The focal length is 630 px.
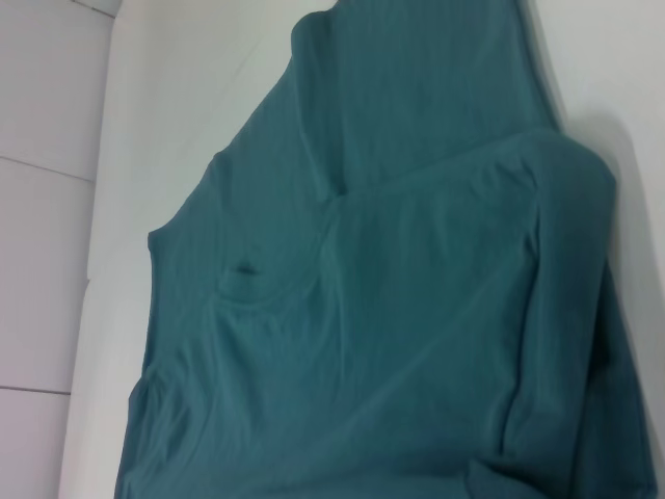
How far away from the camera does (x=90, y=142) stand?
1.19 m

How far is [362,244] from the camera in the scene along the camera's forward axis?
377mm

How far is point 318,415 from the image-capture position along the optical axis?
14.98 inches

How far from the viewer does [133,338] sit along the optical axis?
2.501ft

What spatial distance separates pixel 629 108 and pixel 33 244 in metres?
1.01

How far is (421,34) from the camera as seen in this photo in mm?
369

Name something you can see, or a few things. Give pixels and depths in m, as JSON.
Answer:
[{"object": "shirt", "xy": [384, 313], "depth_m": 0.346}]

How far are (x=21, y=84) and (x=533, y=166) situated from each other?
1120mm

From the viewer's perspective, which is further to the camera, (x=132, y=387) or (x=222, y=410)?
(x=132, y=387)

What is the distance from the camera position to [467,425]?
0.28m

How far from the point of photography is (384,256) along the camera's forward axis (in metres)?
0.36

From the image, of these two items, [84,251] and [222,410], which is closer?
[222,410]

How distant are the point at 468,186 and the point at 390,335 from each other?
0.09m

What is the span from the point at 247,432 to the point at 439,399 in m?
0.20

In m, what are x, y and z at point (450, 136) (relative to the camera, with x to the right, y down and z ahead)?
(0.058, -0.060, 0.329)

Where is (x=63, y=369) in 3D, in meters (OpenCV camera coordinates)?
(-0.437, 0.187, 1.011)

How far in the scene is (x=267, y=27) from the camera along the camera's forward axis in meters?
0.59

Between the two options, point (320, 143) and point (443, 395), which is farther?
point (320, 143)
